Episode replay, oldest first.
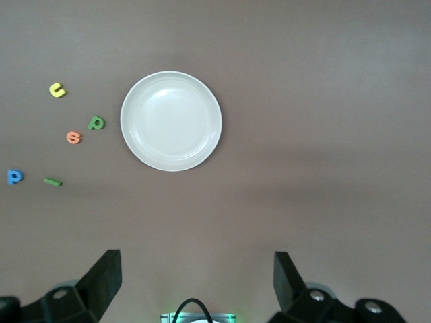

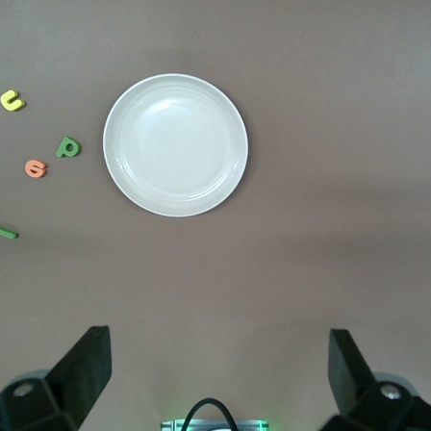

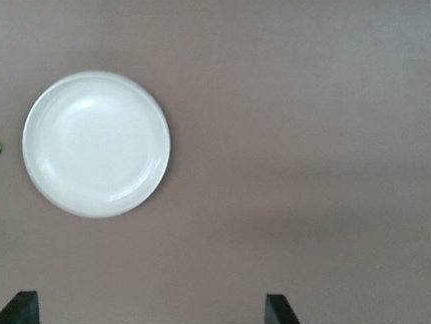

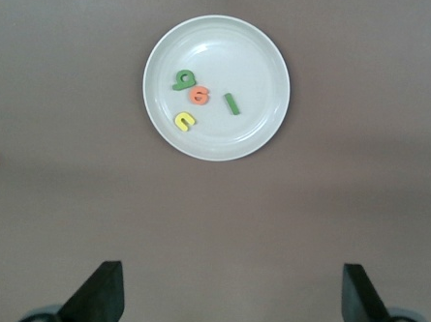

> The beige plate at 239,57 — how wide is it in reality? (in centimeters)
19.9 centimeters
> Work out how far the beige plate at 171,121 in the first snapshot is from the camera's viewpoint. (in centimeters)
53.7 centimeters
